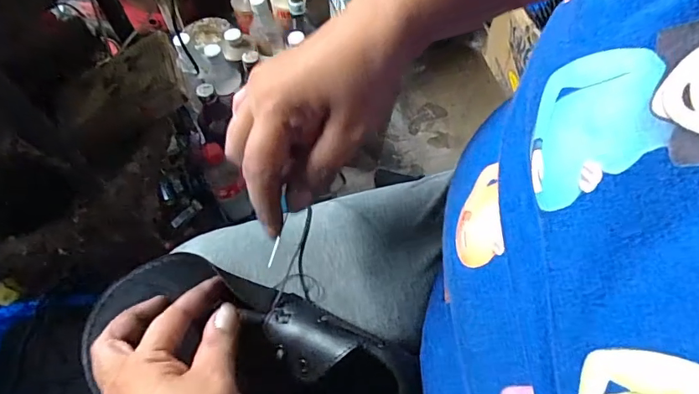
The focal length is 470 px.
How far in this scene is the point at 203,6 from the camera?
1.272 m

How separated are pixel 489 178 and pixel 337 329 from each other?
13.1 centimetres

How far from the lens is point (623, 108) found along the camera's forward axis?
14.7 cm

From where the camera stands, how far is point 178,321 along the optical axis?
0.264 metres

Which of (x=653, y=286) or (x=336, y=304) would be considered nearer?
(x=653, y=286)

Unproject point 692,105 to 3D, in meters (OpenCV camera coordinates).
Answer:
(0.100, -0.027, 0.136)

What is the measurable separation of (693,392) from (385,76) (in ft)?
0.621

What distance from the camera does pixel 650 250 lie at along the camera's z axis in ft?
0.443

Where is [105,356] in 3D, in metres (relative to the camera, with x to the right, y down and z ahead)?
(-0.138, 0.090, 0.264)

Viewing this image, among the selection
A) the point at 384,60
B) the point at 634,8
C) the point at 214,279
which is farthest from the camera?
the point at 214,279

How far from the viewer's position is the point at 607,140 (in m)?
0.149

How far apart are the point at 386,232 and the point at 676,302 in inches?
8.27

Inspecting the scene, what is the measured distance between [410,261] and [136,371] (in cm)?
17.6

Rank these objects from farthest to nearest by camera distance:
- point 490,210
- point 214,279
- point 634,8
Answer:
point 214,279, point 490,210, point 634,8

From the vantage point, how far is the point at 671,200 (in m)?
0.136

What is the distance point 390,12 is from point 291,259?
17.1 centimetres

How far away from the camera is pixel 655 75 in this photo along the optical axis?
14.2cm

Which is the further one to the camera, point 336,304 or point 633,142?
point 336,304

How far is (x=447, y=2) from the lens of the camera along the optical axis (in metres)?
0.259

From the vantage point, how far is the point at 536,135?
17.5 centimetres

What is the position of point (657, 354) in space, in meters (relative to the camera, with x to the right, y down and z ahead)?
(0.082, 0.042, 0.124)

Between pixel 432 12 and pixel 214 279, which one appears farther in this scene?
pixel 214 279

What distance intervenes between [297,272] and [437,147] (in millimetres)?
641
